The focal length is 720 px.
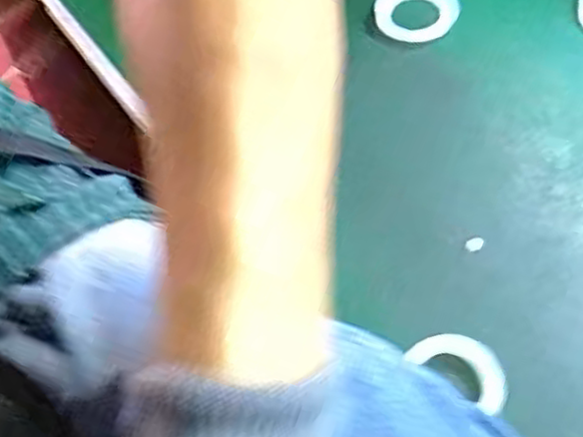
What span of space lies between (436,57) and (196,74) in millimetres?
366

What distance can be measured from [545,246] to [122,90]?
318 millimetres

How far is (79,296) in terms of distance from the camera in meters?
0.34

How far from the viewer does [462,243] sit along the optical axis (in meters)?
0.45

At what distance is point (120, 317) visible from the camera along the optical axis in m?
0.34

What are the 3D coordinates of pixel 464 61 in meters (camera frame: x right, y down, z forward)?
(0.129, -0.117, 0.528)

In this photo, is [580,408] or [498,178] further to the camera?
[498,178]

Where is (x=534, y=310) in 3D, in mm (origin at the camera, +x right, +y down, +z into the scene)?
(148, 56, 425)

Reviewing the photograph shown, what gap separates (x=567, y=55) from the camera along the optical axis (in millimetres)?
522

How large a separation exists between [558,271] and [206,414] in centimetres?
32.7

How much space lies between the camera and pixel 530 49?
1.729ft

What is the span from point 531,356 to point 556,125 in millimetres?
170

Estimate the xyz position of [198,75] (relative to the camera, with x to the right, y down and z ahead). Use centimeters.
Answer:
(-2.5, -3.8, 19.9)

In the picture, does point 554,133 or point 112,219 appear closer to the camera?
point 112,219

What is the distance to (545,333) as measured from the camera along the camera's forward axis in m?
0.42

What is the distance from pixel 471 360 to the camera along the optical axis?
39.9 cm

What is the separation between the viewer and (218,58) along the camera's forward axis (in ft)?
0.64

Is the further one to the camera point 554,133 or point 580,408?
point 554,133

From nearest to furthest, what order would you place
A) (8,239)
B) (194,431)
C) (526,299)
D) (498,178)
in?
(194,431)
(8,239)
(526,299)
(498,178)

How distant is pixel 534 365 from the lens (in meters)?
0.41

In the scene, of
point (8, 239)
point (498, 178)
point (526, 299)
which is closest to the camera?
point (8, 239)

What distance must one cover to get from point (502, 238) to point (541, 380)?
9.4 cm

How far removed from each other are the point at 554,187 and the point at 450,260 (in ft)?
0.29
